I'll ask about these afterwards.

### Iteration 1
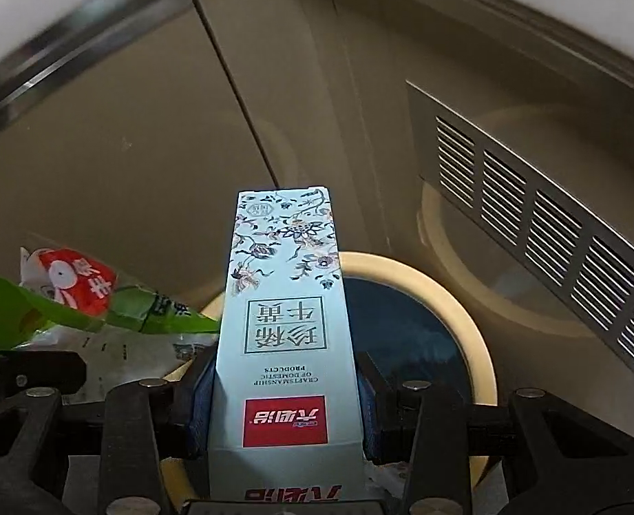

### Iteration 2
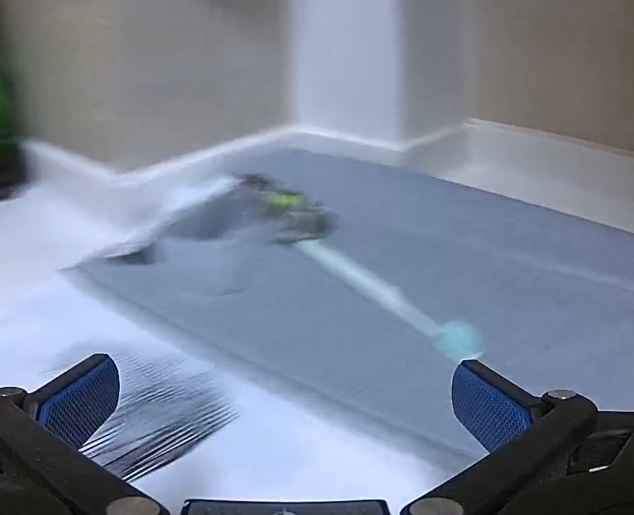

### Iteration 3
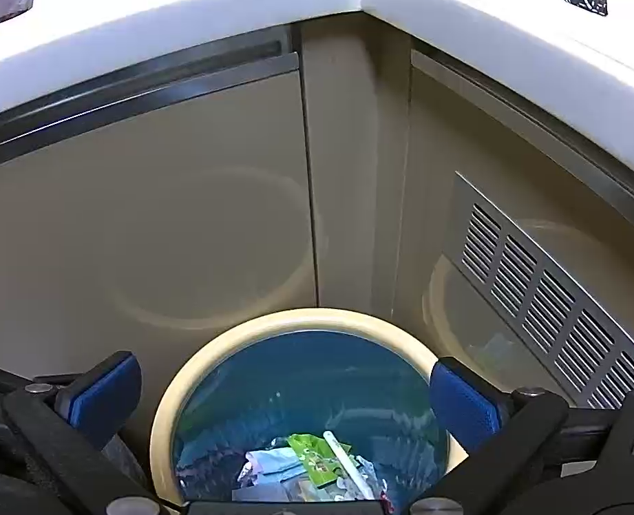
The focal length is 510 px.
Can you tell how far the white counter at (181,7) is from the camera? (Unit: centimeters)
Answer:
Approximately 30.0 cm
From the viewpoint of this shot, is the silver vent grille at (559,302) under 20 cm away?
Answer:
No
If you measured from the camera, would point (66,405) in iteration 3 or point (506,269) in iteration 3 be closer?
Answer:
Point (66,405) in iteration 3
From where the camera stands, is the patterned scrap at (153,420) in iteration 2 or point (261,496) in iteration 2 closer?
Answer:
Point (261,496) in iteration 2
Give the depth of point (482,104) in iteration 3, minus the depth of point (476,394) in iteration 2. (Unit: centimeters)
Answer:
19.3 cm
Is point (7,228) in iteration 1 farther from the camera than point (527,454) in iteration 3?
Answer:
Yes
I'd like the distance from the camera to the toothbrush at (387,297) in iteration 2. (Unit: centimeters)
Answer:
Approximately 35.9 cm
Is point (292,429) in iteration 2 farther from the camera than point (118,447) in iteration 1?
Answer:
Yes
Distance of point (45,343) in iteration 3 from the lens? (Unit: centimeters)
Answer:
Approximately 43.0 cm
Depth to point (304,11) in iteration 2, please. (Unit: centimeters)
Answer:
Approximately 52.7 cm
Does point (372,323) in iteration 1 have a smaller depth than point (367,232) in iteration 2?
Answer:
No
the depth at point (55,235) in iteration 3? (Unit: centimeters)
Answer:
Approximately 36.7 cm
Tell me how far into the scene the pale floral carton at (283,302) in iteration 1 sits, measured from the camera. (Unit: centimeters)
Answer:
Approximately 15.0 cm
